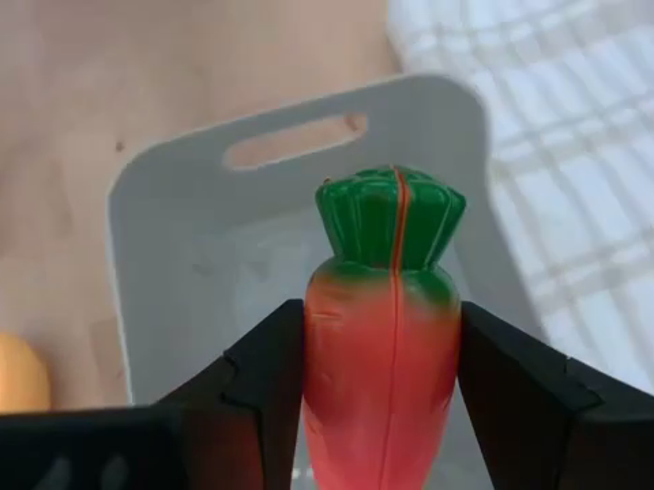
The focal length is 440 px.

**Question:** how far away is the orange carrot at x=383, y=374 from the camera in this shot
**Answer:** Looks like 8.1 centimeters.

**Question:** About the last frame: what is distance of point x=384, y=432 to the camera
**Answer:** 8.4 centimeters, roughly.

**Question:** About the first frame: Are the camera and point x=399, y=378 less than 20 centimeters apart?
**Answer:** yes

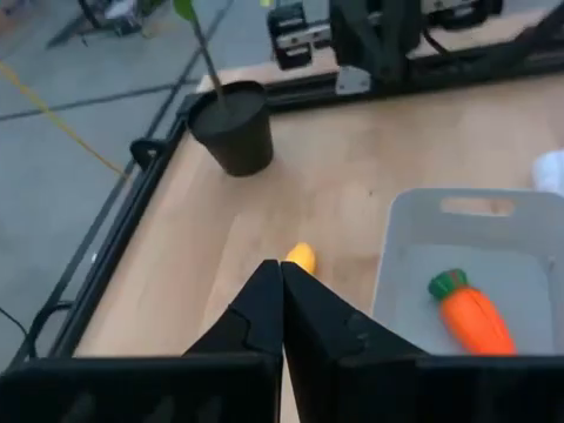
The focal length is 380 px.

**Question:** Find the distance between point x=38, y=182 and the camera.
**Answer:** About 233.6 centimeters.

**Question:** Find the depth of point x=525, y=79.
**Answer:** Depth: 52.4 centimeters.

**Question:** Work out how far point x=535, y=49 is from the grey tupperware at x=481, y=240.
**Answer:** approx 30.3 centimeters

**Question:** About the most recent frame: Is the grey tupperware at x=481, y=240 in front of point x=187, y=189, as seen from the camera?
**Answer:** yes

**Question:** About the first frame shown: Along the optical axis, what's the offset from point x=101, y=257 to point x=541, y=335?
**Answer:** About -7.1 centimeters.

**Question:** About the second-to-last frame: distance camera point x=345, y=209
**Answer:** Point x=345, y=209 sits about 8.8 centimeters away.

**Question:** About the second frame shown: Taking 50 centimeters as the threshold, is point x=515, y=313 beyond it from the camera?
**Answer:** no

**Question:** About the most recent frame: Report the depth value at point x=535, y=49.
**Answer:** Close to 51.5 centimeters.

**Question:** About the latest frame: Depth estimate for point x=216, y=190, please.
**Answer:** Estimated at 55.0 centimeters.

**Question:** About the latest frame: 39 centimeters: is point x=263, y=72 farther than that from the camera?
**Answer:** yes

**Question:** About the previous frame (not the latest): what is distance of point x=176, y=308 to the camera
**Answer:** About 17.7 centimeters.

